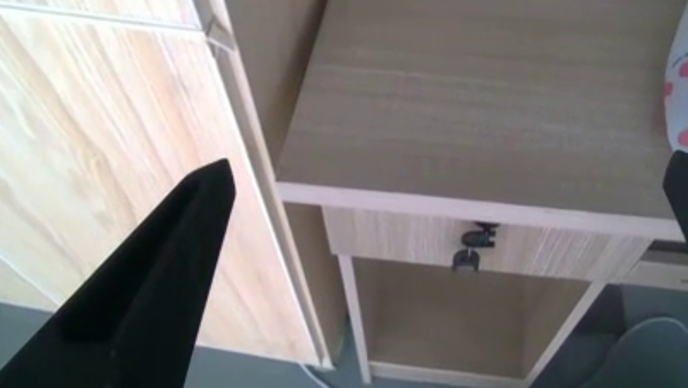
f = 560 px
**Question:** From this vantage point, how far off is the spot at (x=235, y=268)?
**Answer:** About 728 mm.

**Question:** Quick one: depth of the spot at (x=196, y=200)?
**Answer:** About 117 mm.

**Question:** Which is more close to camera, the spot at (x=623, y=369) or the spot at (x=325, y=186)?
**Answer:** The spot at (x=325, y=186).

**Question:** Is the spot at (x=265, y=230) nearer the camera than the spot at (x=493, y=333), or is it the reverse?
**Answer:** The spot at (x=265, y=230).

